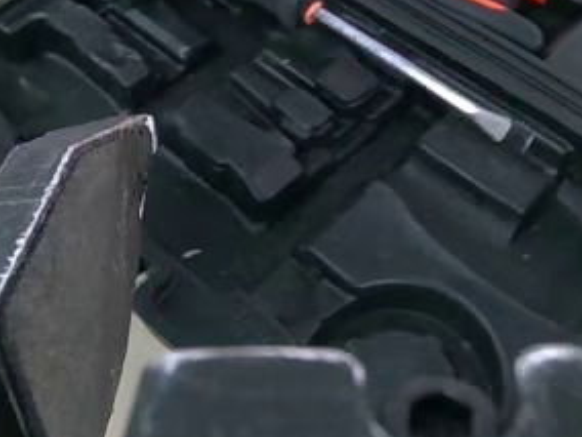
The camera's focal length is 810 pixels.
the surface at column 173, row 312 observed depth (inches) ... 9
depth of the surface at column 548, row 284 (inches) ... 10
depth to the surface at column 195, row 300 (inches) ... 10
measured depth of the surface at column 242, row 120 (inches) ... 11
range to the surface at column 566, row 120 (inches) ... 10
sensor-to-surface at column 208, row 181 distance (inches) ... 11
